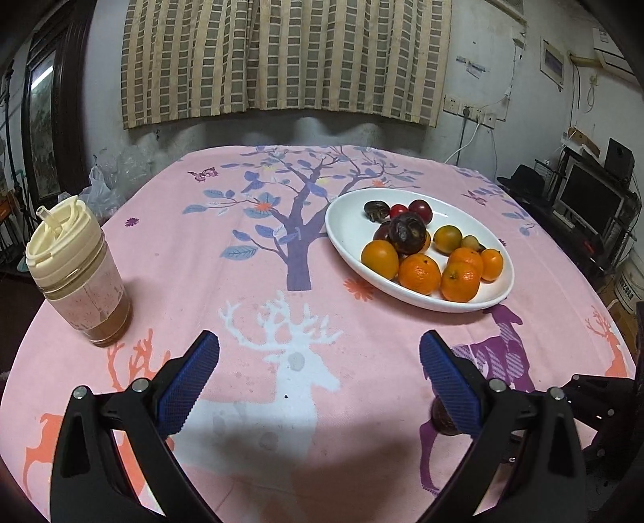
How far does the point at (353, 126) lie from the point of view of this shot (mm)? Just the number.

967

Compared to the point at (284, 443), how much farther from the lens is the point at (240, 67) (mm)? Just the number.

498

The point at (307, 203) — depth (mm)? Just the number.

375

